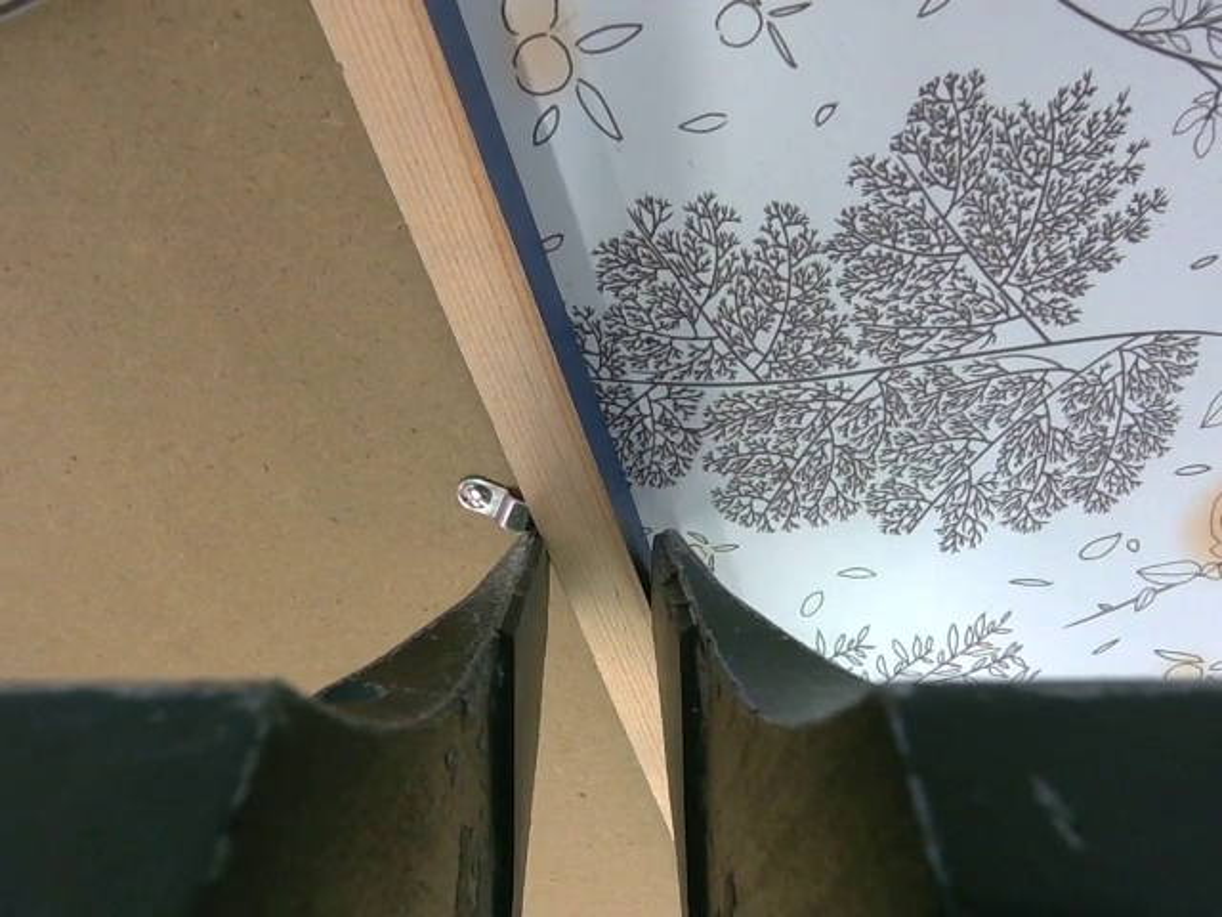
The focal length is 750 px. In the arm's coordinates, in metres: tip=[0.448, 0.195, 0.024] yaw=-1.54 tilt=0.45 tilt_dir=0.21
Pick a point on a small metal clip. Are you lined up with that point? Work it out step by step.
Small metal clip: at (485, 497)
Where the gripper would land: (597, 549)
Offset right in the image ~ -0.022 m
Offset up in the image ~ 0.009 m
Image right, in the arm's axes = (cos(yaw), sin(yaw)) = (cos(-1.54), sin(-1.54)) = (0.031, -1.000)
Image up, in the arm's axes = (-sin(yaw), cos(yaw)) = (1.000, 0.031)
Move = offset right * image right + offset up * image up = -0.022 * (0.031, -1.000) + 0.009 * (1.000, 0.031) = (0.008, 0.022) m
New position = tip + move = (0.448, 0.195) + (0.008, 0.022) = (0.456, 0.217) m
Distance to move = sqrt(0.008**2 + 0.022**2) = 0.023 m
Lined up (within 0.02 m)? 0.023 >= 0.02, so no
